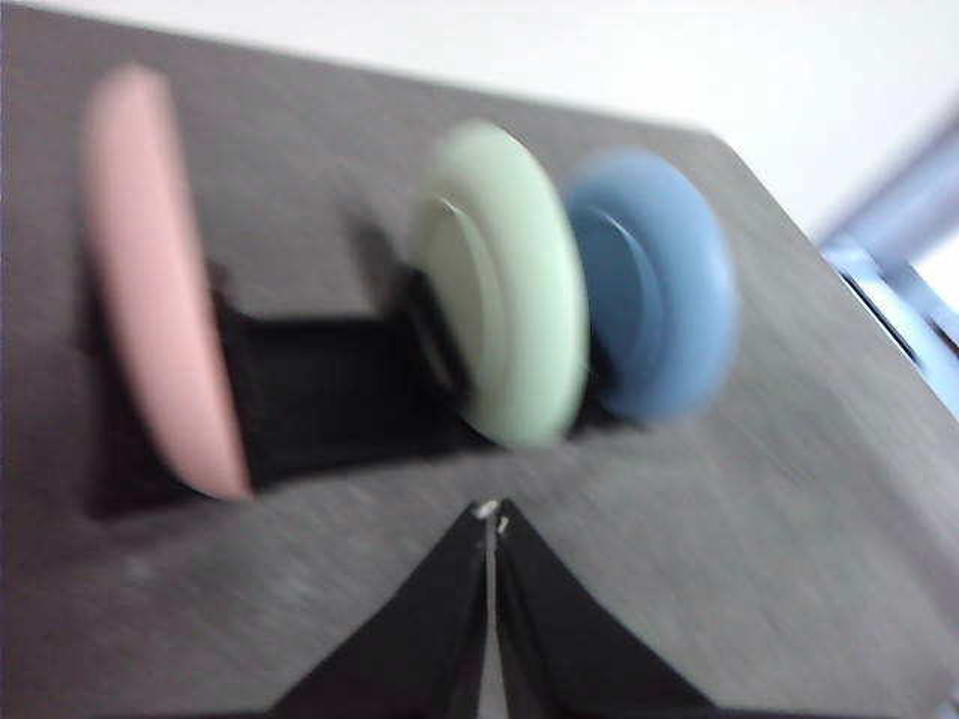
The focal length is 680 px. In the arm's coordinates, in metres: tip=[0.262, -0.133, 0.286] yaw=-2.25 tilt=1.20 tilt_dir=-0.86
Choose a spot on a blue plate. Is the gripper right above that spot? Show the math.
Blue plate: pixel (657, 262)
Going straight down, the gripper lands: below the picture
Gap right in the picture ≈ 0.127 m
Gap up in the picture ≈ 0.234 m
Picture right, in the arm's axes = (cos(yaw), sin(yaw)) = (cos(-2.25), sin(-2.25)) = (-0.628, -0.778)
Picture up, in the arm's axes = (-sin(yaw), cos(yaw)) = (0.778, -0.628)
Move = gap right * picture right + gap up * picture up = 0.127 * (-0.628, -0.778) + 0.234 * (0.778, -0.628) = (0.102, -0.246) m
Goal = tip + move = (0.262, -0.133) + (0.102, -0.246) = (0.364, -0.379) m
Length of the move = sqrt(0.102^2 + (-0.246)^2) = 0.266 m
Lined up (within 0.02 m)? 0.266 >= 0.02, so no
